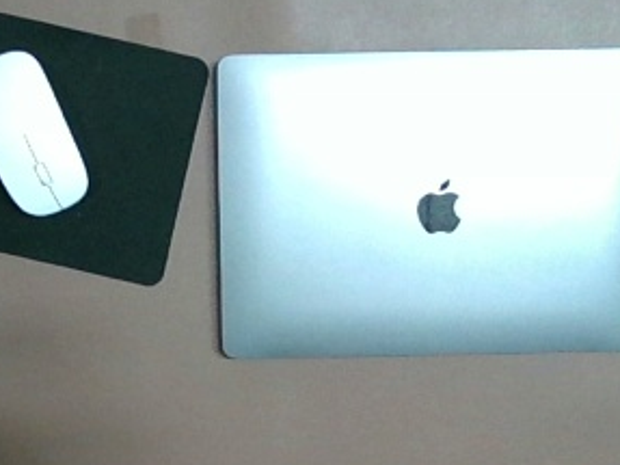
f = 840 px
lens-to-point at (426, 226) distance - 603 millimetres
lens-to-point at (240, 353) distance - 596 millimetres
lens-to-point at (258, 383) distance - 605 millimetres
